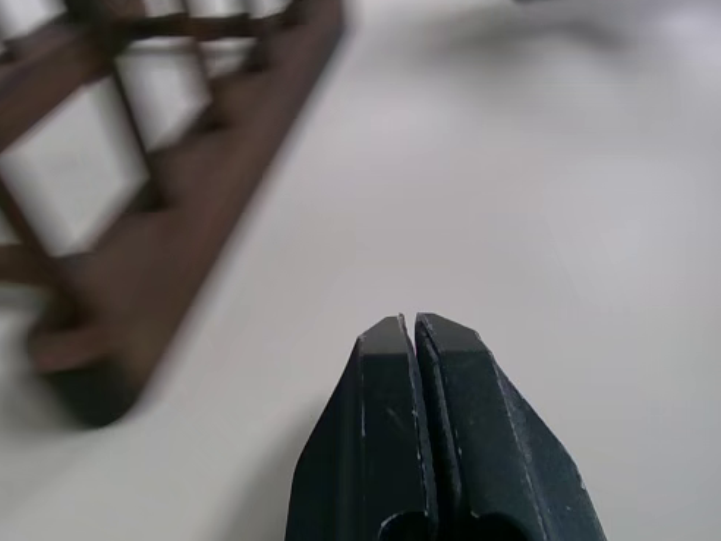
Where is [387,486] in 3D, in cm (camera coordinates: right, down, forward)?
(0.3, 2.2, 5.9)

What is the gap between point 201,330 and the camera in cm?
12.0

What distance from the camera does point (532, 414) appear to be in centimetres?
6.9

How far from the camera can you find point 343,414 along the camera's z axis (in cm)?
6.9

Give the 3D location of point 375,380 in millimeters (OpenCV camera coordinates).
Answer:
(2, 14, 71)

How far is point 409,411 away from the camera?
0.218ft

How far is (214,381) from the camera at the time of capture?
0.11 m

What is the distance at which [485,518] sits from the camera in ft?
0.19

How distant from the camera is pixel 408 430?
0.06 metres

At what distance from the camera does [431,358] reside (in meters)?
0.08

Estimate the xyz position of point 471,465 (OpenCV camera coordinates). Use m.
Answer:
(0.012, 0.021, 0.061)

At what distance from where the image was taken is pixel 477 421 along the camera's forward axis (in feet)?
0.22
